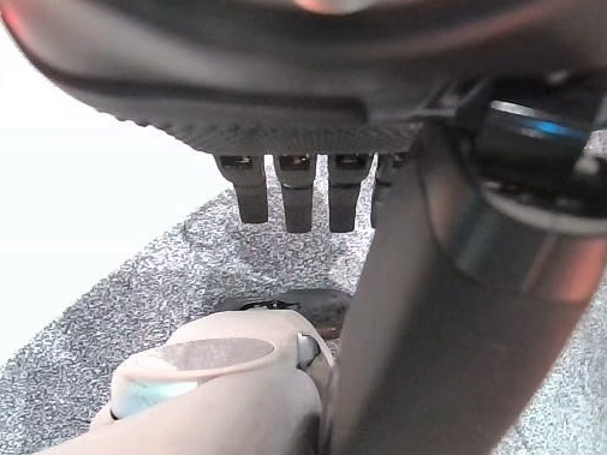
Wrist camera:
> Which sits in front relative to the camera, the spot at <178, 112> or the spot at <256, 397>? Answer in a sentence.
Looking at the spot at <178, 112> and the spot at <256, 397>, the camera sits closer to the spot at <178, 112>.
> How far is it from the spot at <582, 408> over to the spot at <256, 397>, in meters? Answer in a sentence.
In the real scene, the spot at <582, 408> and the spot at <256, 397> are separated by 0.59 m, point to point.
> Estimate the camera's range to the spot at <161, 205>. (Unit: meters) Answer in a sentence.
The distance from the camera to the spot at <161, 205> is 0.47 m.
> What's the range from the camera to the spot at <321, 304>, in meters? Answer in a sentence.
Looking through the camera, the spot at <321, 304> is about 0.44 m away.
> What's the distance from my viewpoint to the spot at <438, 360>, in meters? Answer in a sentence.
The range from the camera to the spot at <438, 360> is 0.06 m.
> From where the camera is, is the spot at <582, 408> the more distant one compared to the spot at <341, 186>? Answer yes or no.
Yes
> how far apart the spot at <178, 112> and the spot at <161, 205>
(Unit: meters) Answer in a sentence.
A straight line from the spot at <178, 112> to the spot at <161, 205> would be 0.44 m long.
> What is the distance between the spot at <321, 304> and the spot at <438, 360>, measured point to point, in meters? Answer in a sentence.
The distance of the spot at <321, 304> from the spot at <438, 360> is about 0.39 m.
